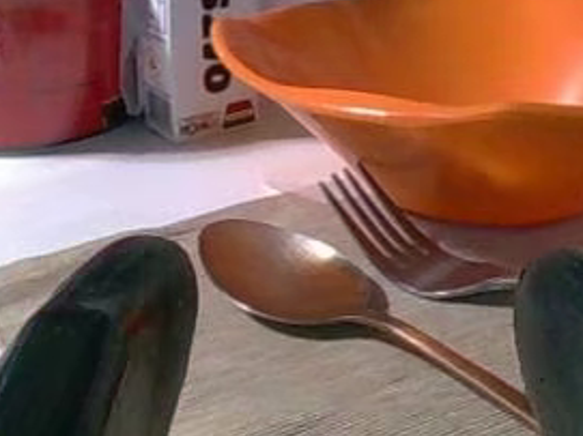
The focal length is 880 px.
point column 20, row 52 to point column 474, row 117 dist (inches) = 8.4
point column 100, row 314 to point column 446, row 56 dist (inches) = 12.0
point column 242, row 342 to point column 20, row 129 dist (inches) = 7.5
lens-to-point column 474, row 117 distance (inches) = 8.4
